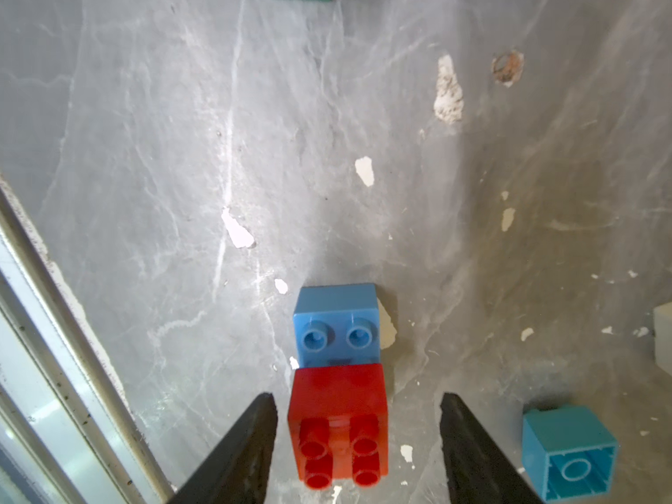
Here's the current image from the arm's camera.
1. Wedging a spacer between the teal brick near (571,452) and the light blue brick near (335,328), should it be placed just left or right of the teal brick near (571,452) in the image?
left
2. In a mirror-image copy of the picture, is the teal brick near (571,452) farther left than the red brick near (339,414)?
yes
